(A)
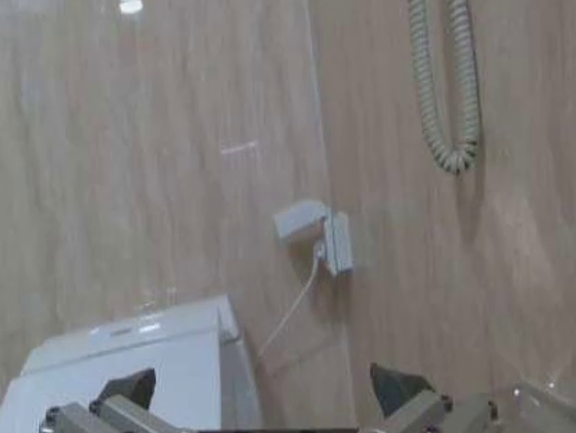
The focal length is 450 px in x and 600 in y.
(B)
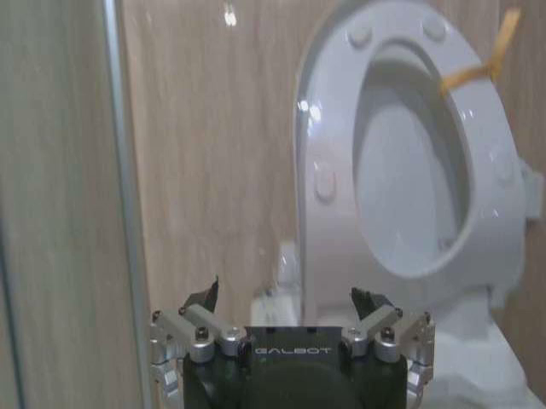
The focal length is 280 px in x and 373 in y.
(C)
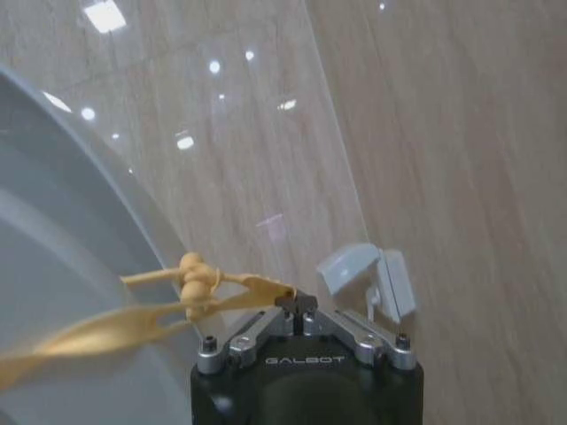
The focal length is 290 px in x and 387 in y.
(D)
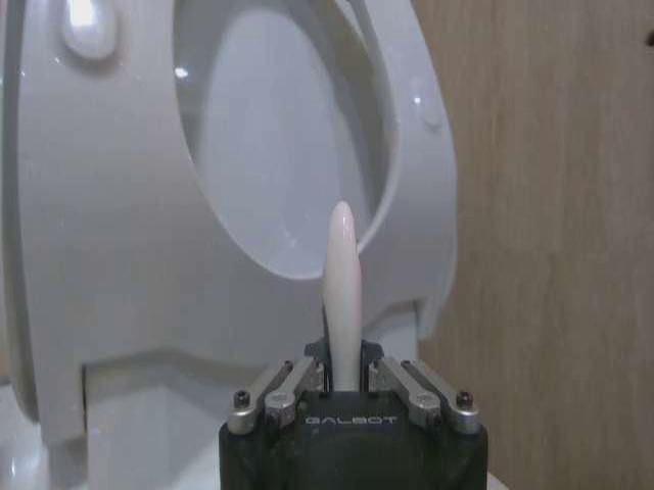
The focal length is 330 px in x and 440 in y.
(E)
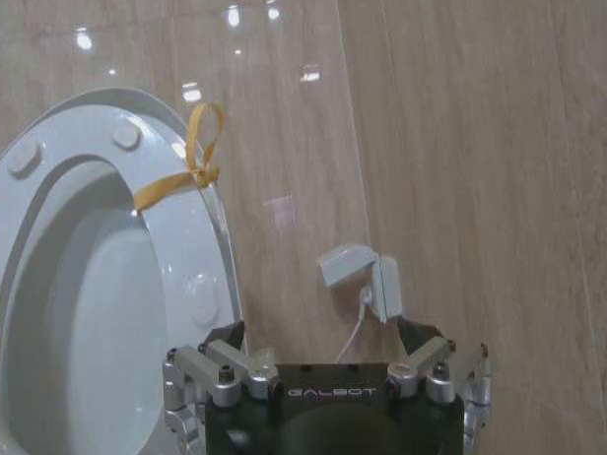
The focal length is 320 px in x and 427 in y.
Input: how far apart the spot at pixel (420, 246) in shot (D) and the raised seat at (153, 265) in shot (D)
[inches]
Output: From the spot at pixel (420, 246) in shot (D) to the raised seat at (153, 265) in shot (D) it is 9.8 inches.
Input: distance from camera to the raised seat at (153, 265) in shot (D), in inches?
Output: The z-distance from the camera to the raised seat at (153, 265) in shot (D) is 9.1 inches.
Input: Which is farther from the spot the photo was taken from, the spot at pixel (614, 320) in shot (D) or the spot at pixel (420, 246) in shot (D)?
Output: Looking at the spot at pixel (614, 320) in shot (D) and the spot at pixel (420, 246) in shot (D), the one further back is the spot at pixel (614, 320) in shot (D).
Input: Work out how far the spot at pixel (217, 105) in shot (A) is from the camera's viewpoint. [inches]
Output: By my estimate, the spot at pixel (217, 105) in shot (A) is 39.3 inches from the camera.
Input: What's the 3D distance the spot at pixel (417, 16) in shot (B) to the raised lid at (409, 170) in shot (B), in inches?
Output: The raised lid at (409, 170) in shot (B) lies at a distance from the spot at pixel (417, 16) in shot (B) of about 8.1 inches.
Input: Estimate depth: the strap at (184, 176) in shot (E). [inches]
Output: The strap at (184, 176) in shot (E) has a depth from the camera of 16.0 inches.
